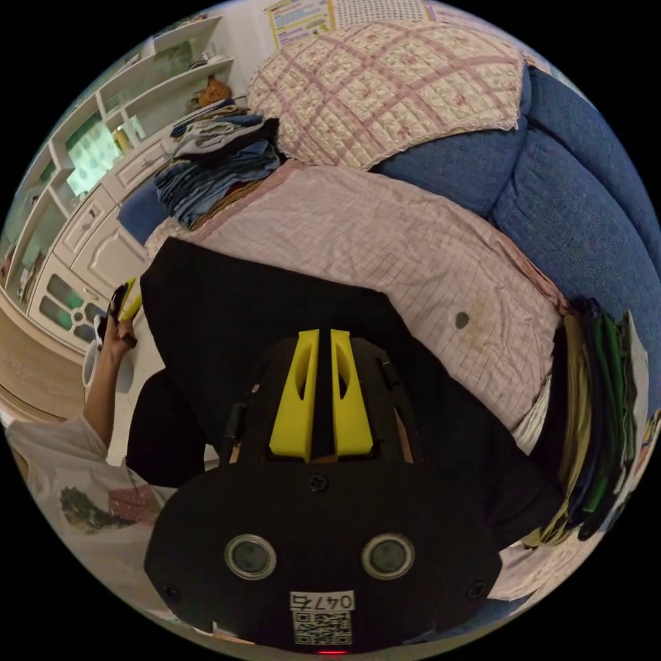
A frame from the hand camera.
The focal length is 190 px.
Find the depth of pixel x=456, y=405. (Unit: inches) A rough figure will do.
~9 in.
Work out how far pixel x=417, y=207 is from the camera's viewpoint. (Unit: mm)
~402 mm.
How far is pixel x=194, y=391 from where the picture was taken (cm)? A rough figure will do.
~29 cm.
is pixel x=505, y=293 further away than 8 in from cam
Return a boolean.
True
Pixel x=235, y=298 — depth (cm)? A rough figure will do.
~33 cm.
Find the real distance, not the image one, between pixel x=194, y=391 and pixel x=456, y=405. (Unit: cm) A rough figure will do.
~42 cm.
